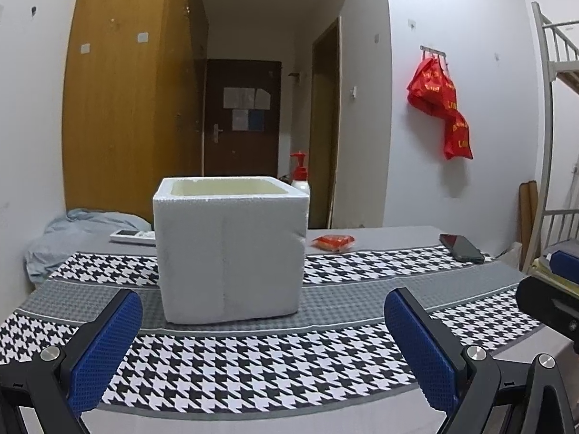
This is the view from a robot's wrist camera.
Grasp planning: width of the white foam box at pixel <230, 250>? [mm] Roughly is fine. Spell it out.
one hundred seventy-three millimetres
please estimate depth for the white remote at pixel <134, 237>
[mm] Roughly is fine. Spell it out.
five hundred eighty-five millimetres
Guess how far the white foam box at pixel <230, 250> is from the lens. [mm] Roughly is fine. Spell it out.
three hundred twenty-two millimetres
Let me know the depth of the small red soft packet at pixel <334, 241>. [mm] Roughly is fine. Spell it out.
five hundred eighty-six millimetres
